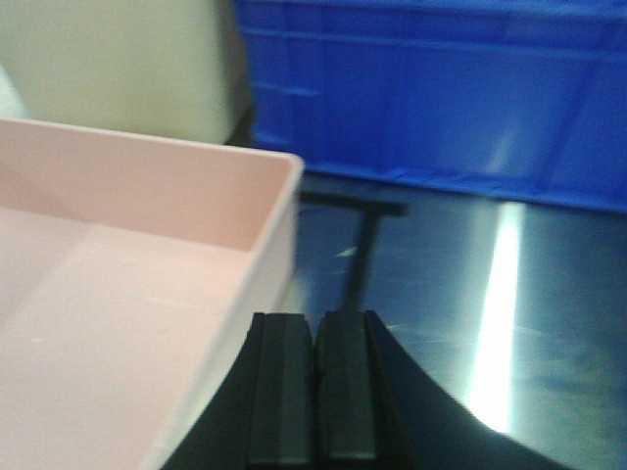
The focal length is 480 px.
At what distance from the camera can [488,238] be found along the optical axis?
0.396 m

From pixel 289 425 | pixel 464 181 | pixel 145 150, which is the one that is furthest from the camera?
pixel 464 181

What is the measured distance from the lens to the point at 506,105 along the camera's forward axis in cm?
36.0

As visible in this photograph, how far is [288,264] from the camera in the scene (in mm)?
357

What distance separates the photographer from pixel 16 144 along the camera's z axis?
37.7cm

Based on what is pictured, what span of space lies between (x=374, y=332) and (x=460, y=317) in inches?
10.32

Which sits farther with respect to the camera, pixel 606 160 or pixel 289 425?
pixel 606 160

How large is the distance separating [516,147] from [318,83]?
165 millimetres

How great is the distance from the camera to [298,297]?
36.1 cm

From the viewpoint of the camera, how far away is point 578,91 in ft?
1.099

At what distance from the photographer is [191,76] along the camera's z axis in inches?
16.28

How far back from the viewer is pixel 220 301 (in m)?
0.352

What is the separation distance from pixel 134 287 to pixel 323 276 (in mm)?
142

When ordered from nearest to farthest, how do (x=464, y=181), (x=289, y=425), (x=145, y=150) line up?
(x=289, y=425), (x=145, y=150), (x=464, y=181)

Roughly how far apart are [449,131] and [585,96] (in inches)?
3.79

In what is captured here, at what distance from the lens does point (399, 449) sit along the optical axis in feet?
0.229

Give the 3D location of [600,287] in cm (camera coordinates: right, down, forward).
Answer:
(20.8, 5.0, 35.8)

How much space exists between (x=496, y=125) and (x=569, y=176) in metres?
0.073

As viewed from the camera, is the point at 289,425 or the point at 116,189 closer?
the point at 289,425

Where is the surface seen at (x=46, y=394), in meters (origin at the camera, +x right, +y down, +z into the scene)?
(-0.168, 0.110, 0.307)

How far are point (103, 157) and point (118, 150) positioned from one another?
0.67 inches

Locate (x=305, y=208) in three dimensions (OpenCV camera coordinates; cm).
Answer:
(-0.8, -1.0, 43.0)

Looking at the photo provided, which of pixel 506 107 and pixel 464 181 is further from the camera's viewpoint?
pixel 464 181
